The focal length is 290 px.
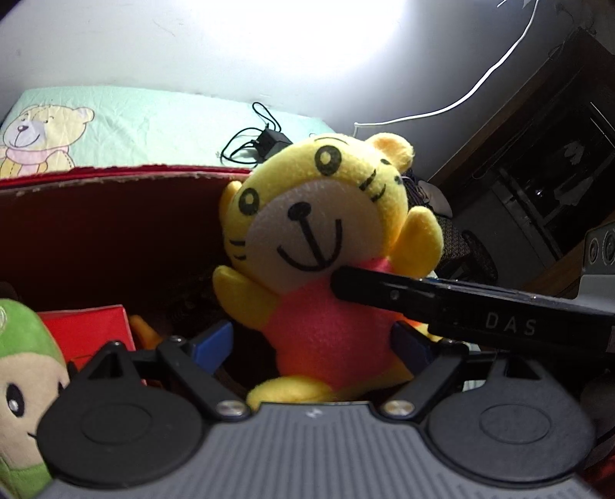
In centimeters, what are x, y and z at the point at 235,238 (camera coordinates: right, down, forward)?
(-4.8, -1.0, 16.4)

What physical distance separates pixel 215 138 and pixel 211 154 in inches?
2.10

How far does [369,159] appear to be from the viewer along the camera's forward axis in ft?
0.508

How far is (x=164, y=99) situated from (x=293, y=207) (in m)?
0.472

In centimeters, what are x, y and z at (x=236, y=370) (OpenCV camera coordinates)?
(-5.6, 8.1, 18.4)

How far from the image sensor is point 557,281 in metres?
1.038

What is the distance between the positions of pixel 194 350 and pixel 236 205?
95mm

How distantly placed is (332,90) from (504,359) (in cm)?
77.1

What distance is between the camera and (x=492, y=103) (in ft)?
3.482

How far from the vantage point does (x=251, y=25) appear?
0.417m

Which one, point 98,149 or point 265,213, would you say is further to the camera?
point 98,149

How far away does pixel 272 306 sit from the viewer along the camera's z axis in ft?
0.537

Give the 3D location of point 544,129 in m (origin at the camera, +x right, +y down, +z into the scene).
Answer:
(1.676, -0.922, 1.449)

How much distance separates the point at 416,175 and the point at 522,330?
1441 millimetres

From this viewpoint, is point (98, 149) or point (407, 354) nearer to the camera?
point (407, 354)

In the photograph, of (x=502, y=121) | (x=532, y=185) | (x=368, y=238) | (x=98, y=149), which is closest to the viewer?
(x=368, y=238)

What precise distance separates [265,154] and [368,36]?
44.4 cm

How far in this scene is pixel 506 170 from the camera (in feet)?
6.718

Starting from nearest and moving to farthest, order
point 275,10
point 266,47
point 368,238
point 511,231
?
point 368,238 < point 275,10 < point 266,47 < point 511,231

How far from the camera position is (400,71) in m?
0.704

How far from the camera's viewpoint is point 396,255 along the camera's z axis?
0.527ft

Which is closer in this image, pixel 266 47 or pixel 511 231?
pixel 266 47

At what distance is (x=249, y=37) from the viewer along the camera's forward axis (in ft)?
1.444
